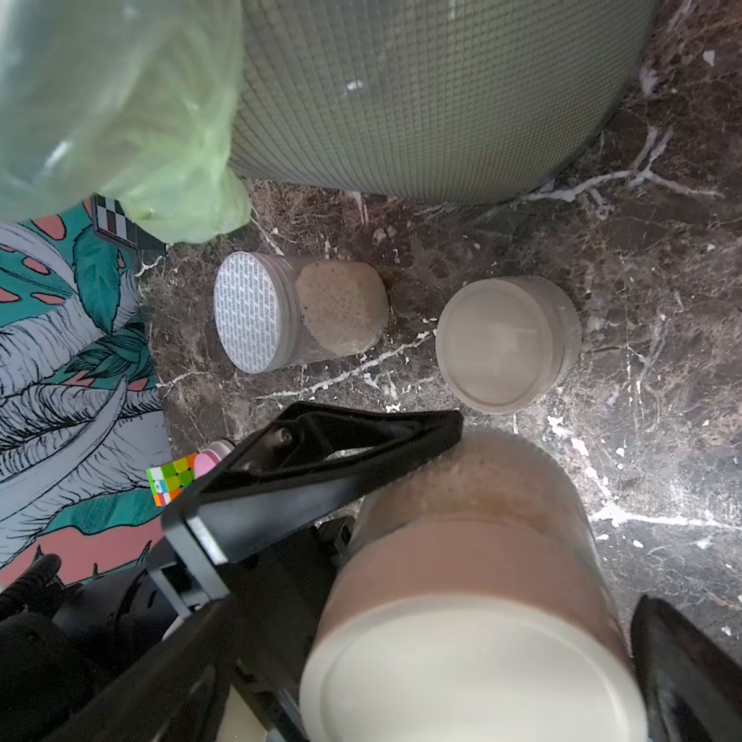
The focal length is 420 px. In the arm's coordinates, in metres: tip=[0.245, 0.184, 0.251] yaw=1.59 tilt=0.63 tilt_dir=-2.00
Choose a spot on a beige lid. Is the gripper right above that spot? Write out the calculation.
Beige lid: pixel (439, 668)
Where the gripper would land: (434, 618)
Gap right in the picture: about 0.005 m
Gap up in the picture: about -0.006 m
Picture right, in the arm's axes = (cos(yaw), sin(yaw)) = (cos(1.59), sin(1.59)) = (-0.019, 1.000)
Picture up, in the arm's axes = (-sin(yaw), cos(yaw)) = (-1.000, -0.019)
Move = gap right * picture right + gap up * picture up = 0.005 * (-0.019, 1.000) + (-0.006) * (-1.000, -0.019) = (0.006, 0.005) m
New position = tip + move = (0.245, 0.184) + (0.006, 0.005) = (0.251, 0.189) m
Distance to move = sqrt(0.006^2 + 0.005^2) = 0.008 m
Lined up (within 0.02 m)? 0.008 < 0.02, so yes
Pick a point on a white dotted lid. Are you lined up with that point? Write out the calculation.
White dotted lid: pixel (245, 302)
Where the gripper would land: (434, 618)
Gap right in the picture: about -0.239 m
Gap up in the picture: about 0.060 m
Picture right, in the arm's axes = (cos(yaw), sin(yaw)) = (cos(1.59), sin(1.59)) = (-0.019, 1.000)
Picture up, in the arm's axes = (-sin(yaw), cos(yaw)) = (-1.000, -0.019)
Move = gap right * picture right + gap up * picture up = -0.239 * (-0.019, 1.000) + 0.060 * (-1.000, -0.019) = (-0.055, -0.240) m
New position = tip + move = (0.245, 0.184) + (-0.055, -0.240) = (0.190, -0.056) m
Distance to move = sqrt((-0.055)^2 + (-0.240)^2) = 0.246 m
Lined up (within 0.02 m)? 0.246 >= 0.02, so no
